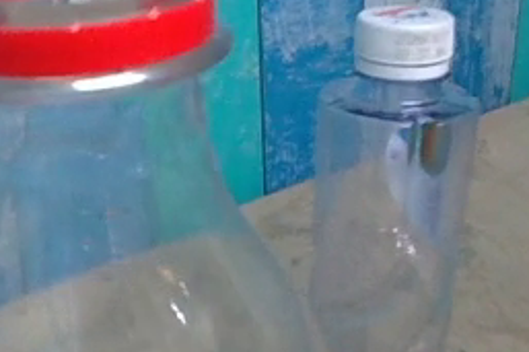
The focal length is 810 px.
**Suppose the white cap at pixel (402, 42) and the bottle at pixel (398, 124) traded containers that were each made to measure. Which would end up with spare room, the bottle at pixel (398, 124) or the white cap at pixel (402, 42)?**
the white cap

**In standard image coordinates, where y grows downward, which of the white cap at pixel (402, 42) or the bottle at pixel (398, 124) has the larger y value?**
the bottle

**If a label said the bottle at pixel (398, 124) is longer than the white cap at pixel (402, 42), would the label be inaccurate?**
no

**Sliding a ruler held flat across the picture from its bottom edge upward, which of the white cap at pixel (402, 42) or the bottle at pixel (398, 124) does the ruler reach first?**
the bottle

